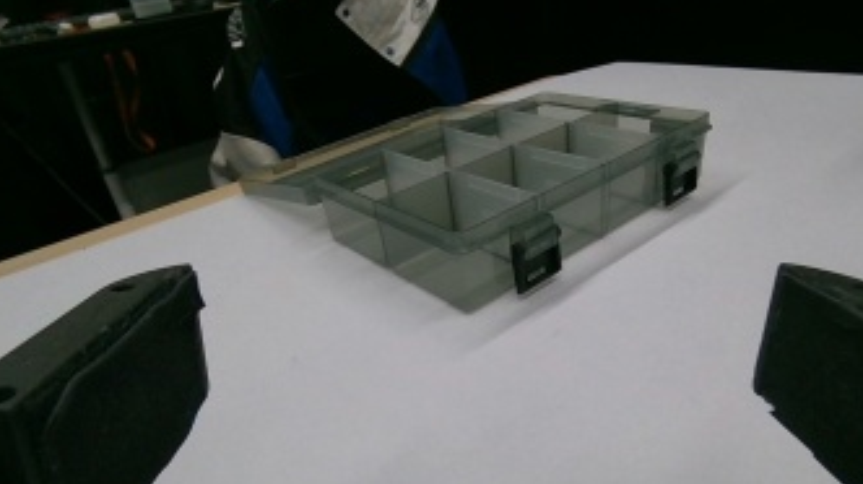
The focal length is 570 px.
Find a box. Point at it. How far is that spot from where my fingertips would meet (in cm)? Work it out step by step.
Where the fingertips would meet: pixel (492, 294), depth ≈ 11.2 cm
Box: pixel (474, 191), depth ≈ 28.6 cm
Ahead = object depth − fingertip depth = 28.6 − 11.2 = 17.4 cm
Right of the fingertips ≈ 0.6 cm
Down from the fingertips ≈ -4.9 cm
Total distance = √(ahead² + right² + down²) = √(17.4² + 0.6² + (-4.9)²) = 18.1 cm
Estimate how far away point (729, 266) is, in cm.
26.2
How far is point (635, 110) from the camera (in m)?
0.35
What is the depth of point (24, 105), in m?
1.43
